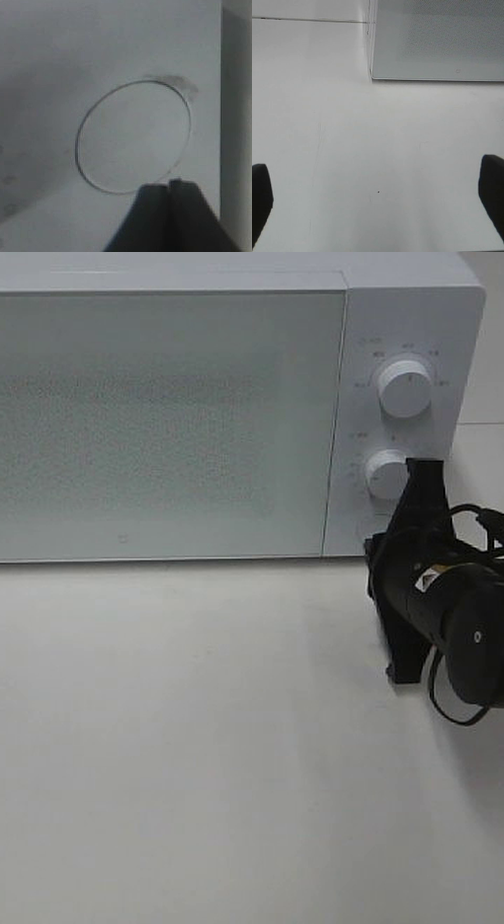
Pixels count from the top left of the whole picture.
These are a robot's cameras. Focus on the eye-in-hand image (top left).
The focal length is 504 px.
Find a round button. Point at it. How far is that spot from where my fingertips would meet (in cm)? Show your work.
Where the fingertips would meet: at (167, 220), depth ≈ 12.0 cm
Round button: at (134, 134), depth ≈ 13.7 cm
Forward = object depth - fingertip depth = 13.7 - 12.0 = 1.7 cm
Right of the fingertips ≈ -0.9 cm
Down from the fingertips ≈ -1.9 cm
Total distance = √(forward² + right² + down²) = √(1.7² + (-0.9)² + (-1.9)²) = 2.7 cm
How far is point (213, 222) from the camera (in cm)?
9.6
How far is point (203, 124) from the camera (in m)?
0.148
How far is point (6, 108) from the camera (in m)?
0.118
